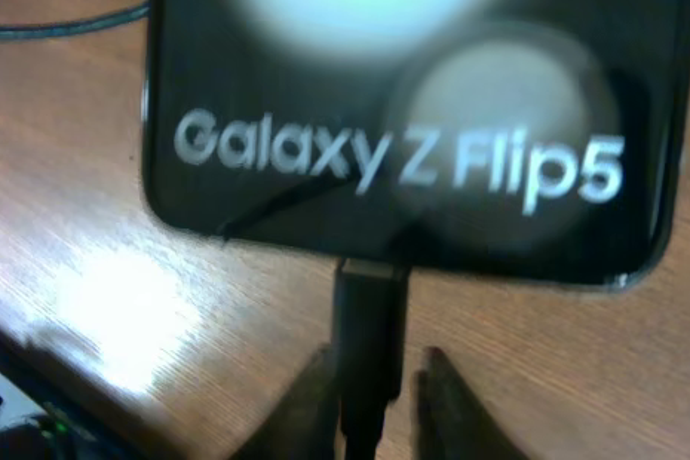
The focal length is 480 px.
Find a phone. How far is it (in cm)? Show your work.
Position in the image: (416, 95)
Endpoints: (148, 77), (685, 108)
Span in the image = sqrt((685 - 148)^2 + (108 - 77)^2) = 538 px
True span ≈ 6.6 cm
Depth = focal length * true span / span in the image = 480 * 6.6 / 538 = 5.9 cm
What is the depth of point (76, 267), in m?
0.345
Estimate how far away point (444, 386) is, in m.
0.074
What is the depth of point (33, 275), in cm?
35.5
